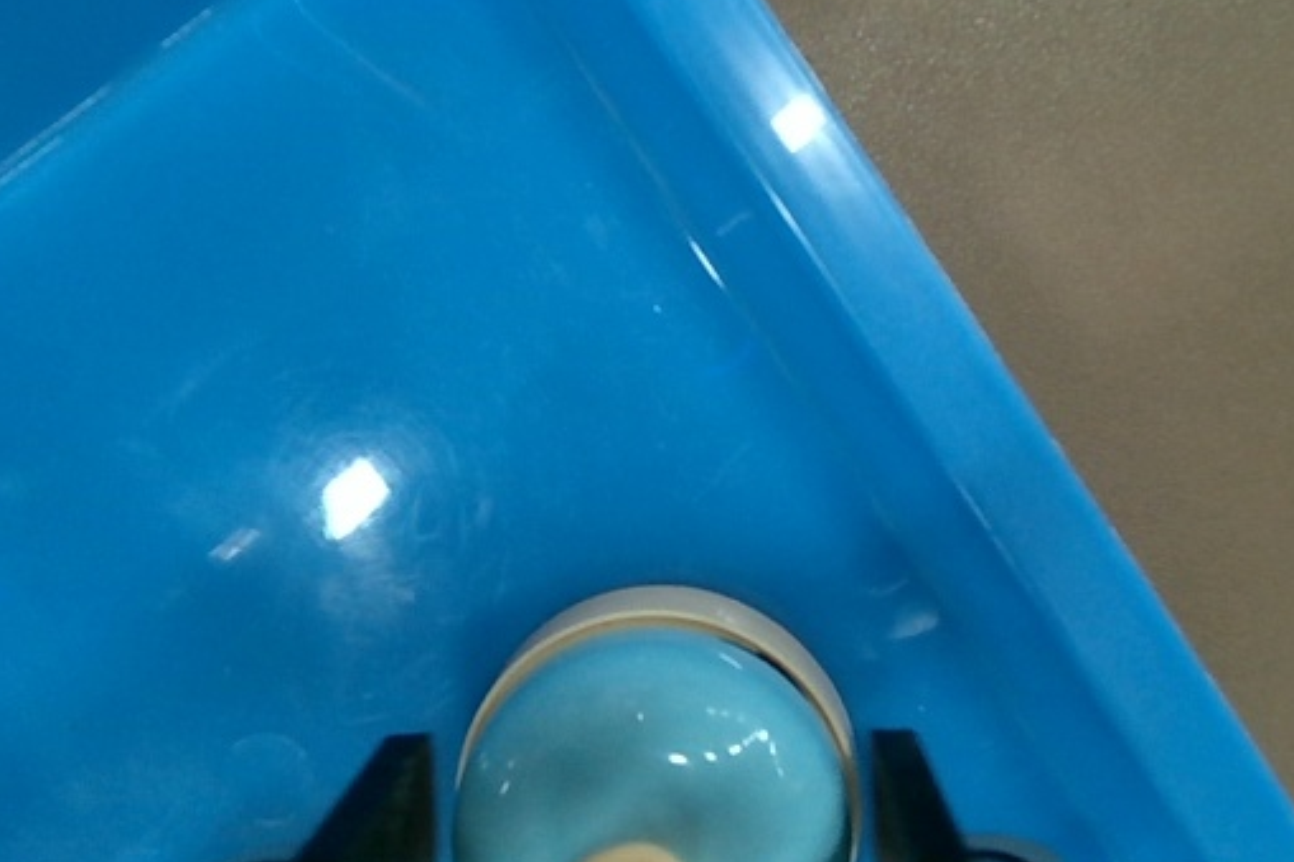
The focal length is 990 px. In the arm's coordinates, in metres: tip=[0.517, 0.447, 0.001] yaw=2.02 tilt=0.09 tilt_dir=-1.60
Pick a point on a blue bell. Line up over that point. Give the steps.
Blue bell: pixel (659, 827)
Going straight down, the gripper lands at: (650, 769)
Error right in the picture ≈ 0.007 m
Error up in the picture ≈ 0.009 m (measured parallel to the ground, though from here the point appears below the landing spot)
Picture right, in the arm's axes = (cos(yaw), sin(yaw)) = (cos(2.02), sin(2.02)) = (-0.434, 0.901)
Picture up, in the arm's axes = (-sin(yaw), cos(yaw)) = (-0.901, -0.434)
Move = error right × picture right + error up × picture up = 0.007 × (-0.434, 0.901) + 0.009 × (-0.901, -0.434) = (-0.011, 0.002) m
New position = tip + move = (0.517, 0.447) + (-0.011, 0.002) = (0.506, 0.449) m
Length of the move = √((-0.011)² + 0.002²) = 0.011 m
Lined up before the move (within 0.02 m)? 0.011 < 0.02, so yes
